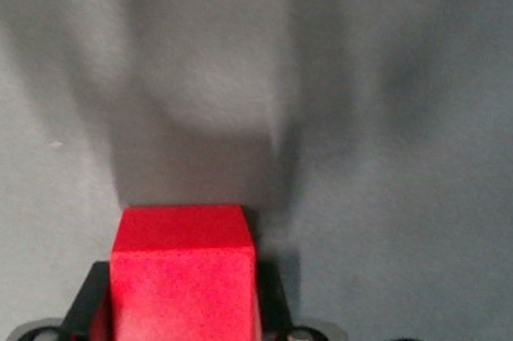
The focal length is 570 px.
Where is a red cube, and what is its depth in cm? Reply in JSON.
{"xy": [182, 260], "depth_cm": 13.7}
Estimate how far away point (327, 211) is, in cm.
16.8
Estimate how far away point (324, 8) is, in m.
0.142
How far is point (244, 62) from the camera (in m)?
0.148
